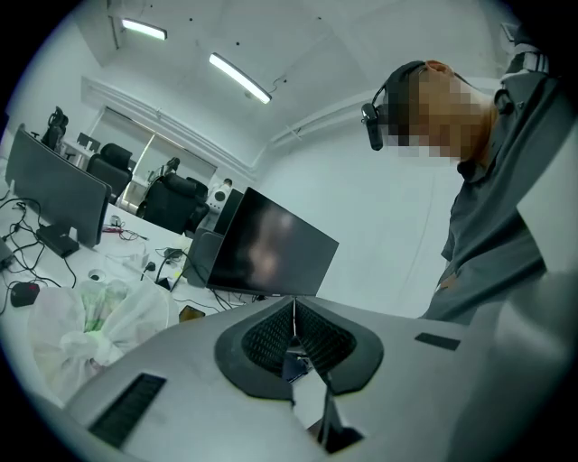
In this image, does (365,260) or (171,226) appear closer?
(365,260)

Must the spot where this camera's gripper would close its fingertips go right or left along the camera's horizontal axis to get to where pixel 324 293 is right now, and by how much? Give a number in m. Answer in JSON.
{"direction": "right", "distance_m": 0.289}

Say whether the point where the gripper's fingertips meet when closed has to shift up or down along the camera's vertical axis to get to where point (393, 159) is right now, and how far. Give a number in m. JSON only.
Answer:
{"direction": "up", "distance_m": 0.749}

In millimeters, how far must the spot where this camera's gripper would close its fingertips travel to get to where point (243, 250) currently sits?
378

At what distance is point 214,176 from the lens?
9.288 feet

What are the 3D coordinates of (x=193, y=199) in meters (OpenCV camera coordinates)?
(-1.055, -0.336, 1.288)

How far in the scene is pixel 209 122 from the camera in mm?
2048

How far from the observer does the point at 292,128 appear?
2.17m

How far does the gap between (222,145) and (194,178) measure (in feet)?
3.21

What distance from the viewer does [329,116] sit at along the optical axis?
164.8cm

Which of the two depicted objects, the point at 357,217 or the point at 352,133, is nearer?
the point at 357,217

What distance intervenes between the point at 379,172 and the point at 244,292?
146.5cm

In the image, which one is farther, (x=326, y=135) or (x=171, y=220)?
(x=326, y=135)

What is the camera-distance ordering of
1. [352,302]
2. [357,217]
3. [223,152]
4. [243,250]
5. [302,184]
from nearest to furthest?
[243,250] → [352,302] → [357,217] → [302,184] → [223,152]

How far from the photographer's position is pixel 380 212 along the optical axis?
1016 mm

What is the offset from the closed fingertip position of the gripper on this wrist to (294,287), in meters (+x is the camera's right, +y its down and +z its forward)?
(0.014, 0.229, 0.537)

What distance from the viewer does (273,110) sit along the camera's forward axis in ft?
7.24

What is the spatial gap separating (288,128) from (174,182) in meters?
2.13

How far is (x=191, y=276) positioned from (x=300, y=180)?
1.91 meters

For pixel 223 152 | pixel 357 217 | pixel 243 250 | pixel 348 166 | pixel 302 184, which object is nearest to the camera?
pixel 243 250

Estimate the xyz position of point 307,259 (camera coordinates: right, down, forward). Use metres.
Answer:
(0.082, 0.140, 0.649)

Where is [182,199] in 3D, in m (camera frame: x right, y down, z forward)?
(-1.146, -0.328, 1.216)

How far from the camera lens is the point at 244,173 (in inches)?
117.88

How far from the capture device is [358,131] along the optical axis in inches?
59.67

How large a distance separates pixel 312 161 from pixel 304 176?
30.6cm

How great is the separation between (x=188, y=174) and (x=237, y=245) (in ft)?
10.52

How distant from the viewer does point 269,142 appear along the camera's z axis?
115.09 inches
